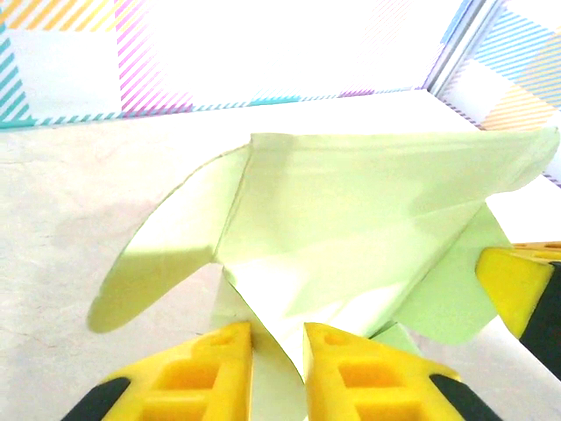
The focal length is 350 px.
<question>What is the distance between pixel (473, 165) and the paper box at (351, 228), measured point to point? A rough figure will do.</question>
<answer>0.06m</answer>
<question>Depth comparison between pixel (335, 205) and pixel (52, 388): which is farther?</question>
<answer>pixel (52, 388)</answer>
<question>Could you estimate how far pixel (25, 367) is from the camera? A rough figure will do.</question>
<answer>0.20m</answer>
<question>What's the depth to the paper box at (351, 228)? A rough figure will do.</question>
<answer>0.11m</answer>
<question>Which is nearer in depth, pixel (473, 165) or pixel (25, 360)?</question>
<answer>pixel (473, 165)</answer>
